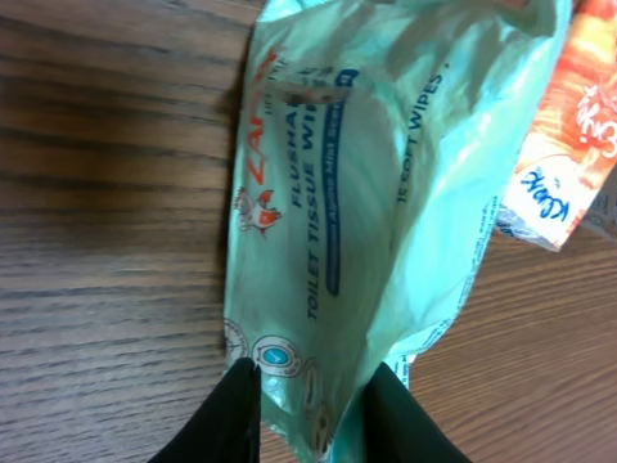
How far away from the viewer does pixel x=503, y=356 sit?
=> 20.8cm
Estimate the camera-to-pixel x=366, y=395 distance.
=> 8.0cm
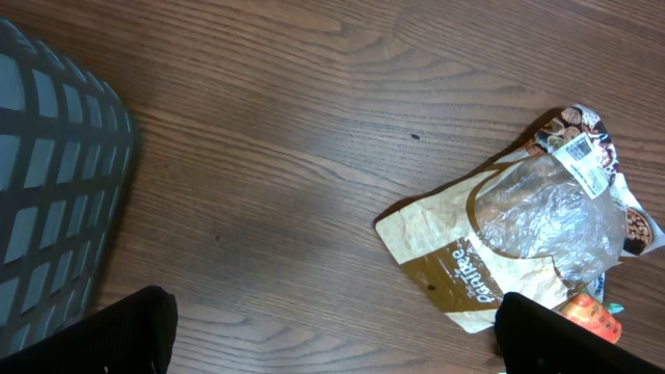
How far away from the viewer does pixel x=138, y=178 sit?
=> 29.8cm
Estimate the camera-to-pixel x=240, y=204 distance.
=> 30.9cm
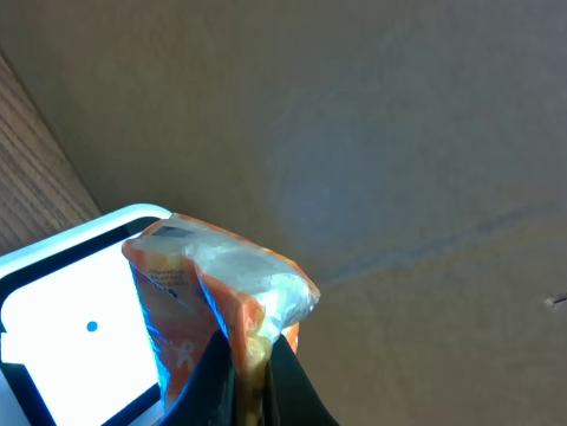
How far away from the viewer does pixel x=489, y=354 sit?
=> 19.3cm
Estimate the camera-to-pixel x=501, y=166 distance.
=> 16.2cm
